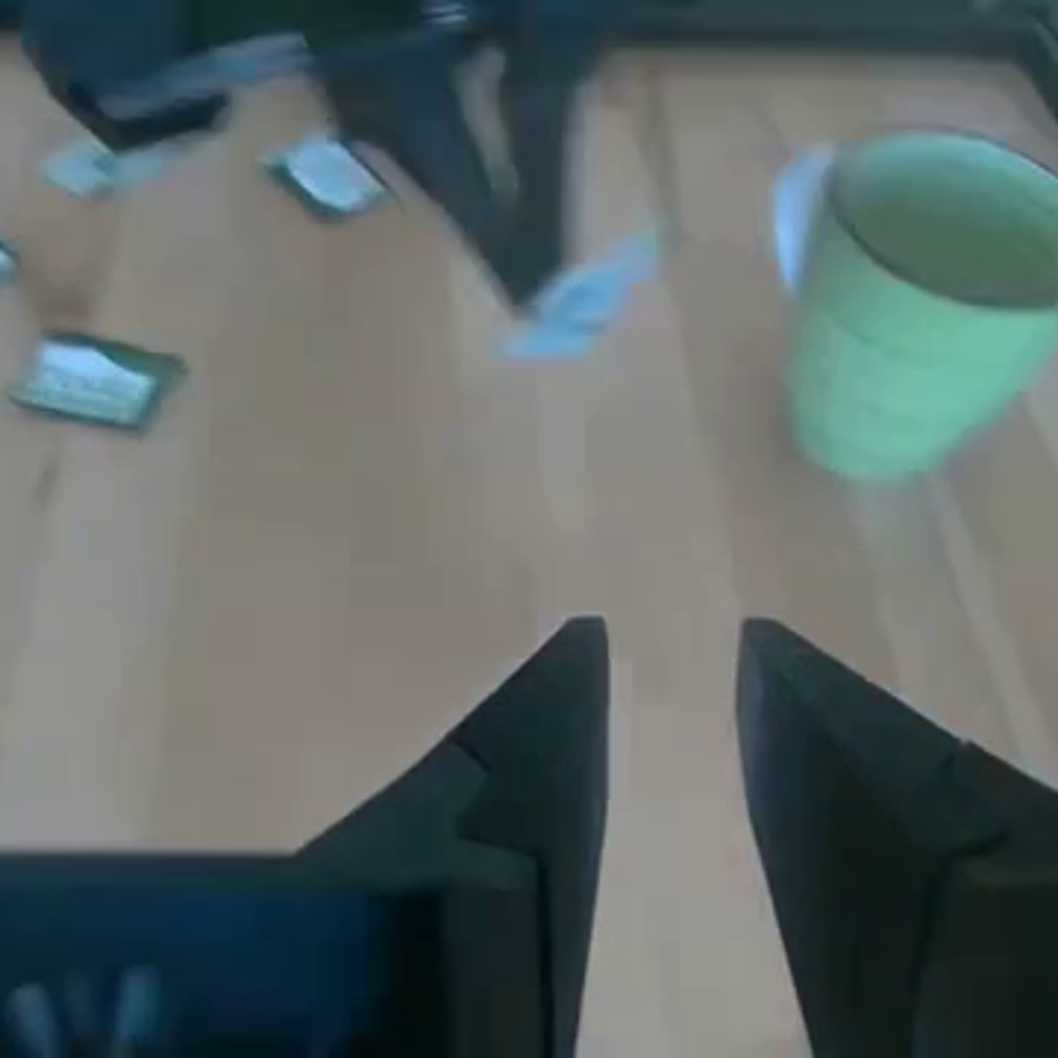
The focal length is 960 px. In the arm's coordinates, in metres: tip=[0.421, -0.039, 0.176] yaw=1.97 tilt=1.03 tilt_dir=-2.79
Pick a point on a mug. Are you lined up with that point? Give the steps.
Mug: pixel (930, 295)
Spot straight below the gripper: (567, 1025)
Gap right in the picture ≈ 0.097 m
Gap up in the picture ≈ 0.174 m
Picture right, in the arm's axes = (cos(yaw), sin(yaw)) = (cos(1.97), sin(1.97)) = (-0.389, 0.921)
Picture up, in the arm's axes = (-sin(yaw), cos(yaw)) = (-0.921, -0.389)
Move = gap right × picture right + gap up × picture up = 0.097 × (-0.389, 0.921) + 0.174 × (-0.921, -0.389) = (-0.198, 0.022) m
Target = tip + move = (0.421, -0.039) + (-0.198, 0.022) = (0.223, -0.017) m
Length of the move = √((-0.198)² + 0.022²) = 0.199 m
Lined up (within 0.02 m)? 0.199 ≥ 0.02, so no
